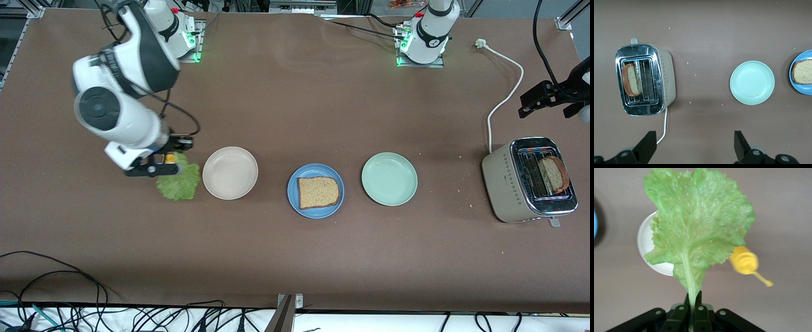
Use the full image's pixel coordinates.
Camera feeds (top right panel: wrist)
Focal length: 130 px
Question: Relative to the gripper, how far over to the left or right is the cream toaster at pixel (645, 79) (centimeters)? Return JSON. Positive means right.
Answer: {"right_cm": -20.0}

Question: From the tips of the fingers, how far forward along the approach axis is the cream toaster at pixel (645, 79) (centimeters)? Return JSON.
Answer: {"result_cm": 31.3}

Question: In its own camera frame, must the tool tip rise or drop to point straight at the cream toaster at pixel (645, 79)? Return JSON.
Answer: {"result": "up"}

